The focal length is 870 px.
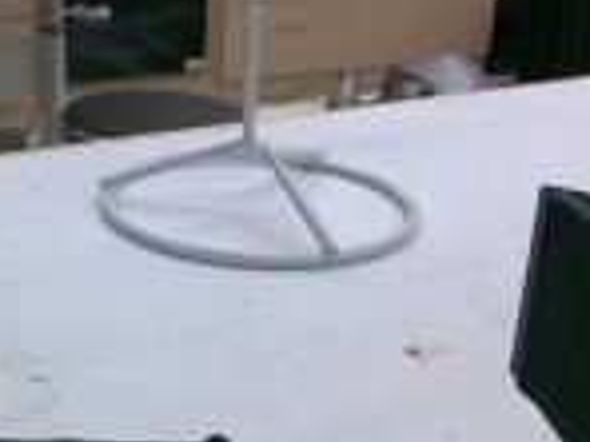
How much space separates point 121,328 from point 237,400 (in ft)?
0.171

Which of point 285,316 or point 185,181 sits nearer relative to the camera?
point 285,316

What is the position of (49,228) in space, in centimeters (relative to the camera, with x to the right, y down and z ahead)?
(-10.1, 0.4, 34.5)

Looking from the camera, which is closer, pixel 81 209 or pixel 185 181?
pixel 81 209

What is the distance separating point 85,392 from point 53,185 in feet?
0.594

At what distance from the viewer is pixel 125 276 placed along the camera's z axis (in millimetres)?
311

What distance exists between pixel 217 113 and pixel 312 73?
203.3cm

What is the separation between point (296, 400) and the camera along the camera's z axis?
24.8cm

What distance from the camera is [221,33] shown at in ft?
10.076

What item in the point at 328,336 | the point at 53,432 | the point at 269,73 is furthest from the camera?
the point at 269,73

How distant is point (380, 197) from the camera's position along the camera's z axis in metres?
0.417

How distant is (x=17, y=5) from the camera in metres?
2.505

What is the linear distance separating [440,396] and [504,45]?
3.791 metres

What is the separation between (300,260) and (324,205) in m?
0.073

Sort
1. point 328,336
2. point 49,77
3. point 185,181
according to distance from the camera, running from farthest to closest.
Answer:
point 49,77 > point 185,181 > point 328,336

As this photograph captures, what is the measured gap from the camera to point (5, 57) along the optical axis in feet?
6.114

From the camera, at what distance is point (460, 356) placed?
282 mm

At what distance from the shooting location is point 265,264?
1.075 ft

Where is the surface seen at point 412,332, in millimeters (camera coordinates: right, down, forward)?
(35, 35, 293)

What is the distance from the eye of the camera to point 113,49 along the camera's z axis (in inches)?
113.38

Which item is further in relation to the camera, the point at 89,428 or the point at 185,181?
the point at 185,181

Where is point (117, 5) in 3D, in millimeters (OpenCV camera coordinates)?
(-595, -727, 2837)

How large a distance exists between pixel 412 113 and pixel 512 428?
13.44 inches
